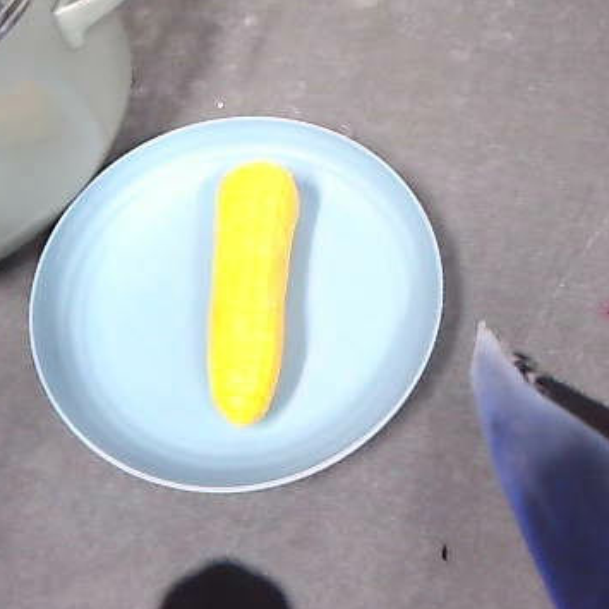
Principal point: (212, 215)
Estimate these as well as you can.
### How is the corn positioned relative to the gripper's fingertips? Answer with x, y, z in inches, where the camera axes are x right, y down, z forward.
(0.9, -1.4, 9.5)

